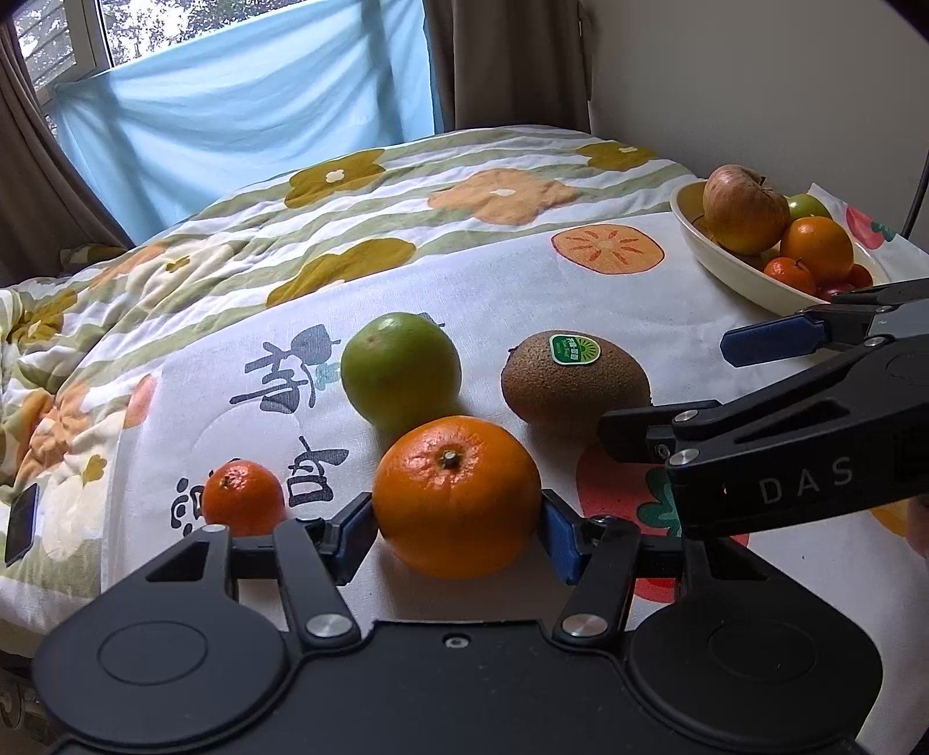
If I tell someone to run a cable straight from the camera to one object, which needs less cable, the small orange seen at (456, 493) or the green apple seen at (805, 205)? the small orange
A tool is carried from the wrinkled reddish apple seen at (746, 216) straight over to the small orange seen at (456, 493). Does it head left or right in the picture? left
If the image were displayed upside down on a monitor, which of the small green fruit seen at (401, 365) or the small orange seen at (456, 493) would a viewer see further down the screen? the small green fruit
Would the green apple seen at (805, 205) need a longer hook than the small orange seen at (456, 493) to pull it in to the camera? yes
